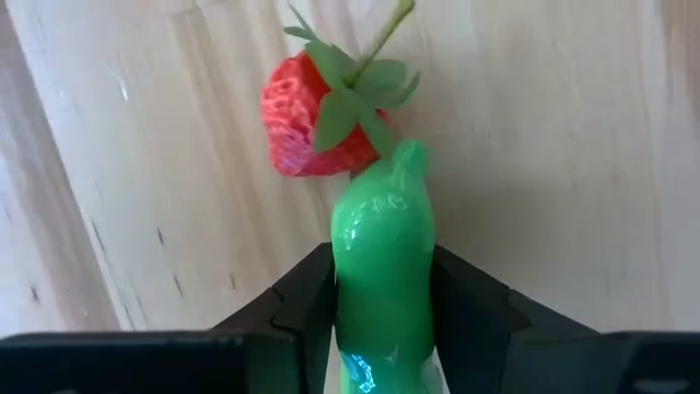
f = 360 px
how far is the spot at 353,61 from the red strawberry at 307,126 in real life
1. 3 cm
2. 6 cm
1
How far into the scene is the red strawberry at 307,126, counting from the camera?
1. 18 cm
2. 38 cm
3. 82 cm
4. 8 cm
4
How far does the spot at 494,60 lie from the point of view of this shot?
1. 21 cm
2. 10 cm
2
distance camera the spot at 594,78
1. 2 cm
2. 10 cm
3. 3 cm
4. 6 cm
2
How much depth separates the spot at 230,320 from the spot at 302,154?
1. 5 cm
2. 3 cm
2
Is the spot at 418,148 at less than 7.2 cm from the camera?
1. No
2. Yes
1
Does the spot at 44,25 sit beyond the 20 cm mark from the camera?
1. No
2. Yes
1
From where this photo was taken, how far away is the spot at 353,61?
1. 20 cm
2. 5 cm
3. 10 cm
4. 2 cm
3
